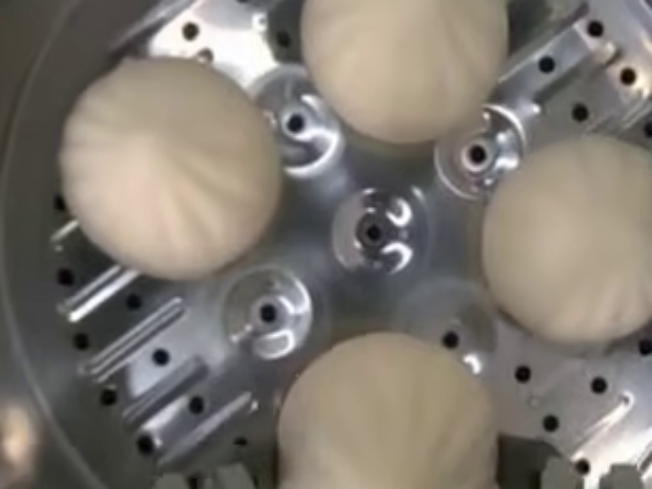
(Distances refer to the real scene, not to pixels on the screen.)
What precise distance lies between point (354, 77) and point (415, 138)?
33 millimetres

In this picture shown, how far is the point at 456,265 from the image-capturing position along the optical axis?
0.271m

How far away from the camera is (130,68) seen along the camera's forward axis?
0.794 feet

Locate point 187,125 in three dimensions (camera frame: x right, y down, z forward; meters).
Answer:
(-0.044, -0.037, 0.231)

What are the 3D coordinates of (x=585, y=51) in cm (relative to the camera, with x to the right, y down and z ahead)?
(10.1, -7.4, 27.1)

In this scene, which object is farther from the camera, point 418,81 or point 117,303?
point 117,303

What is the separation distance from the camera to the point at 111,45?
0.908 ft

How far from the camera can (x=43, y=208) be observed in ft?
0.890

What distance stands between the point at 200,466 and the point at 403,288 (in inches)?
4.10

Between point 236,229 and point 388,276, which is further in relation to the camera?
point 388,276

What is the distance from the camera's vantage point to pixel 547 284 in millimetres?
240

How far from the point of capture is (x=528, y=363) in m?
0.268

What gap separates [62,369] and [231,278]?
2.83 inches

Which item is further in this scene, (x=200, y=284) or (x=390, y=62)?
(x=200, y=284)

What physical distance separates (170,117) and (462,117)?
0.100 meters

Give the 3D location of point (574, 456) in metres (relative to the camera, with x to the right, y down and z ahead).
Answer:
(0.099, 0.084, 0.264)

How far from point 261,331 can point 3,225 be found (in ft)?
0.331

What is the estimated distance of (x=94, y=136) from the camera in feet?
0.759

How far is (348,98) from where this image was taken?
24.7 cm

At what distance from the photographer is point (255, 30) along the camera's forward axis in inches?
10.93

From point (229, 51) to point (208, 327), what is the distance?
0.347ft
